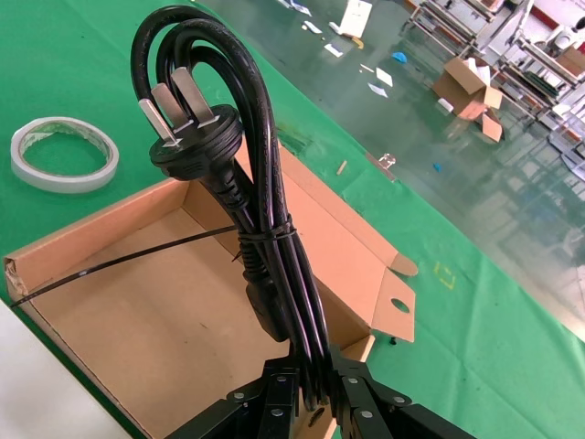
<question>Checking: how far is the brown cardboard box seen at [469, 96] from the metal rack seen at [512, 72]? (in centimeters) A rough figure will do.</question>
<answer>279 cm</answer>
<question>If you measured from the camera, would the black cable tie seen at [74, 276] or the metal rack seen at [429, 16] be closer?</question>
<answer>the black cable tie</answer>
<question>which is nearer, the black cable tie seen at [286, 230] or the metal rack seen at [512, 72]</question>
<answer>the black cable tie</answer>
